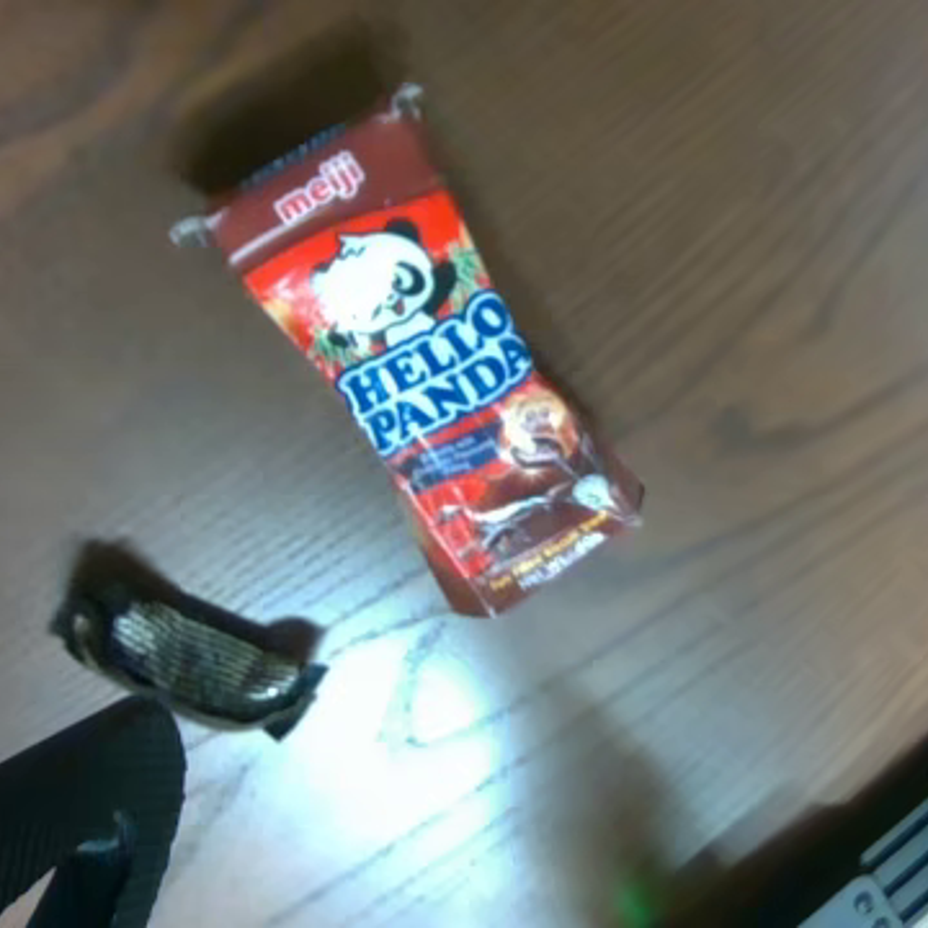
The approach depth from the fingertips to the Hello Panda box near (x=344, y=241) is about 5.8 inches.
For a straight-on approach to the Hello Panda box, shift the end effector 2.5 inches to the left and 1.3 inches up.
